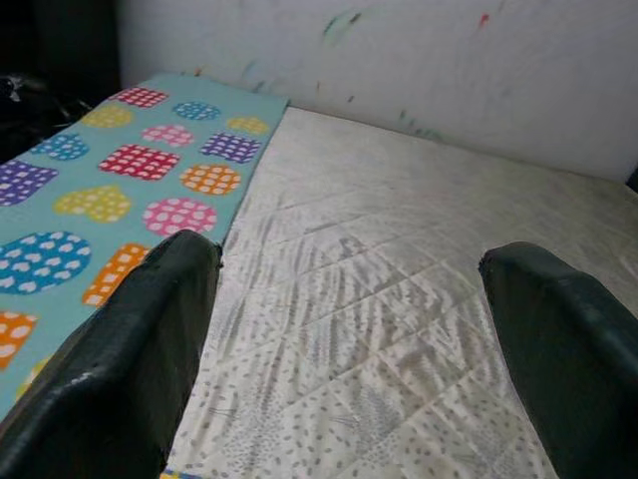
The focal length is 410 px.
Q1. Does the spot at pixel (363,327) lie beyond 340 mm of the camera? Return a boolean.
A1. True

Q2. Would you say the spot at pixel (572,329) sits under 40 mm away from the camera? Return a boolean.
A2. False

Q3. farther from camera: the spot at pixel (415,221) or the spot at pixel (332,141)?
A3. The spot at pixel (332,141) is deeper.

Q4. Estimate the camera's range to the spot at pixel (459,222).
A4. Roughly 946 mm from the viewpoint.

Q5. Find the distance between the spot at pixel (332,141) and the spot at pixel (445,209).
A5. About 390 mm apart.

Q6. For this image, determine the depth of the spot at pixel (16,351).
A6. Maybe 469 mm.

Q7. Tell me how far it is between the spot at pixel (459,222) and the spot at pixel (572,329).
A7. About 923 mm, straight-line.

